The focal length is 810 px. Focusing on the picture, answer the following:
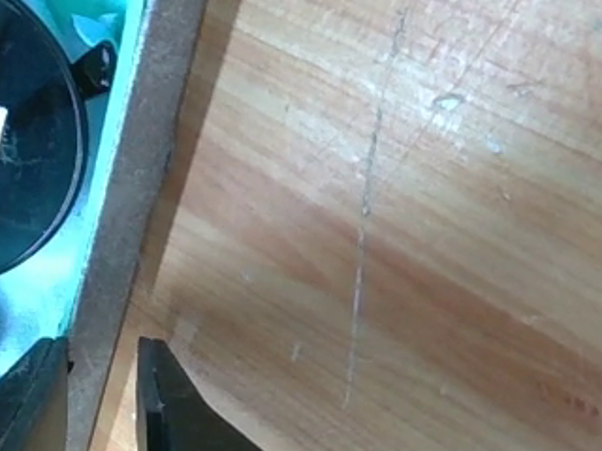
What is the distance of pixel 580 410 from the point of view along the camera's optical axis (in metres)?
0.12

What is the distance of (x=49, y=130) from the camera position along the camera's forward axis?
0.428ft

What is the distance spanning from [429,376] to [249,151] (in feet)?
0.15

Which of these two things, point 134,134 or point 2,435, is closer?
point 2,435

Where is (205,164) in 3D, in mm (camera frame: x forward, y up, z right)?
(137, 10, -16)

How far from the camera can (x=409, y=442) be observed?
132mm

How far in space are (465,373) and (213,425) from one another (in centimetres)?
4.3

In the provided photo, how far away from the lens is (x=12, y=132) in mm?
133

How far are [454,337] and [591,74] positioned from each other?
40 mm

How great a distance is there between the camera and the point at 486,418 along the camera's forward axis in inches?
4.90

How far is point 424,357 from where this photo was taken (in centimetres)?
12.7

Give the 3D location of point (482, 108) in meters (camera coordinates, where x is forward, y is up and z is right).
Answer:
(0.113, 0.015, 0.023)

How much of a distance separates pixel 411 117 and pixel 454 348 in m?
0.03

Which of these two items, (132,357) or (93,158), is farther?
(132,357)

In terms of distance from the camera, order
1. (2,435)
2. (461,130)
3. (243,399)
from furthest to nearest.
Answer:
1. (243,399)
2. (461,130)
3. (2,435)

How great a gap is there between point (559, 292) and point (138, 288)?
0.244ft

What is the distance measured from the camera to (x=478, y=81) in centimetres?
11.2

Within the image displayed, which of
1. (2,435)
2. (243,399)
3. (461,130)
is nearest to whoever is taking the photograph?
(2,435)

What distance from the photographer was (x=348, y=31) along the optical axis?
119 mm

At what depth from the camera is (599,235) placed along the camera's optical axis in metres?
0.11

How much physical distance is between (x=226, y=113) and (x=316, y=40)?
0.065ft

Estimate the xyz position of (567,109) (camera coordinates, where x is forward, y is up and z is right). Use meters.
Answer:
(0.108, 0.014, 0.032)
